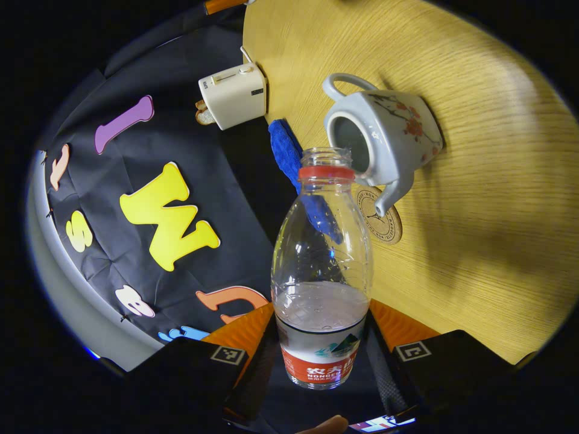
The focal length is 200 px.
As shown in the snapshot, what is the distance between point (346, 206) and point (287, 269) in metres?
0.045

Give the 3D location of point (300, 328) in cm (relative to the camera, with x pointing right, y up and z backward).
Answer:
(0.3, -6.5, -8.4)

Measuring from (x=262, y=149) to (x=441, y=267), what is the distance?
1.895 feet

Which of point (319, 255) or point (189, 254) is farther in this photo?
point (189, 254)

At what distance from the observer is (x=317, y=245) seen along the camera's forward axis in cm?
8.6

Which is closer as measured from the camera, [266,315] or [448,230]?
[266,315]

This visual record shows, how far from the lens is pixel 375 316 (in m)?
0.094

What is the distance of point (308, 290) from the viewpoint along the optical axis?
8.5 cm

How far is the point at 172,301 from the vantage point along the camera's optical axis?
0.646 metres

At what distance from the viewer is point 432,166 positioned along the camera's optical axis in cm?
13.8

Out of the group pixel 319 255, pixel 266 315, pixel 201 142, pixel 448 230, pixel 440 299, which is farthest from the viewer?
pixel 201 142

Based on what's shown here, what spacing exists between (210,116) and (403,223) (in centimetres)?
53.8

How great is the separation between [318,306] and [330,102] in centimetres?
28.7

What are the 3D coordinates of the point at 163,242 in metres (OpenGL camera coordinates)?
(-0.461, -0.097, -0.583)

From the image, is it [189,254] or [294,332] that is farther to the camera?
[189,254]

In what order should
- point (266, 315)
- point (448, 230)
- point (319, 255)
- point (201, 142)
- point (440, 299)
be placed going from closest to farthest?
point (319, 255)
point (266, 315)
point (448, 230)
point (440, 299)
point (201, 142)

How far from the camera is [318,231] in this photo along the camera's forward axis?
3.42 inches

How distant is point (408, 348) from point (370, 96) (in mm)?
154

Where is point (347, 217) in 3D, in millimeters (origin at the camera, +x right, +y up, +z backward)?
(27, 0, -88)

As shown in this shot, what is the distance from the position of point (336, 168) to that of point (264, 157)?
533mm

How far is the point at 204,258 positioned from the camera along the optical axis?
2.003ft

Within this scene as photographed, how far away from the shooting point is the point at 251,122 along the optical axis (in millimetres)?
559

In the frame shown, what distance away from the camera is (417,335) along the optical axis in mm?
65
